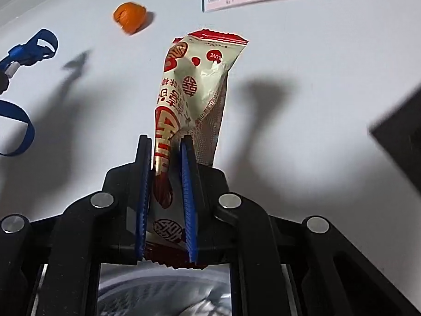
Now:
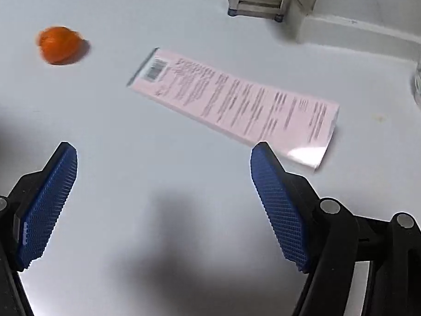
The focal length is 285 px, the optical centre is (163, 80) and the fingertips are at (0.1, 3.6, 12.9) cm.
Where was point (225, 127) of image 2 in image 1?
out of view
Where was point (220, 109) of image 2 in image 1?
out of view
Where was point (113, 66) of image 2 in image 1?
[181, 10]
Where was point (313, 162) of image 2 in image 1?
out of view
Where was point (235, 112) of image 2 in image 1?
out of view
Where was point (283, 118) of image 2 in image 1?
out of view
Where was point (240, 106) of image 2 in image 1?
out of view
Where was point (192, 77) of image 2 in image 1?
out of view
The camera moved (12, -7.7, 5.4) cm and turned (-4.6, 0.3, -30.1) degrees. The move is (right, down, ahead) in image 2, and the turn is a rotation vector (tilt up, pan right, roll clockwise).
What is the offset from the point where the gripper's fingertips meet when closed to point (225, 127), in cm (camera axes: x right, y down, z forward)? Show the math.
Match in image 1: out of view, so can't triangulate
Depth by eye ≈ 23.0 cm
Right of the camera = (x − centre x) × depth ÷ focal length = (225 − 163) × 23.0 ÷ 285 = 5.0 cm
Down from the camera = (y − centre y) × depth ÷ focal length = (127 − 80) × 23.0 ÷ 285 = 3.8 cm
Offset = (right, down, depth) − fingertips = (5.0, 3.8, 23.0) − (0.1, 3.6, 12.9) = (4.9, 0.2, 10.1) cm
If I closed now, would that point be between the fingertips? no
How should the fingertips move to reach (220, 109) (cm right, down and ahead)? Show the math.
Match in image 1: out of view, so can't triangulate
Depth by eye ≈ 23.9 cm
Right of the camera = (x − centre x) × depth ÷ focal length = (220 − 163) × 23.9 ÷ 285 = 4.8 cm
Down from the camera = (y − centre y) × depth ÷ focal length = (109 − 80) × 23.9 ÷ 285 = 2.4 cm
Offset = (right, down, depth) − fingertips = (4.8, 2.4, 23.9) − (0.1, 3.6, 12.9) = (4.7, -1.2, 11.0) cm
If I closed now, would that point be between the fingertips? no
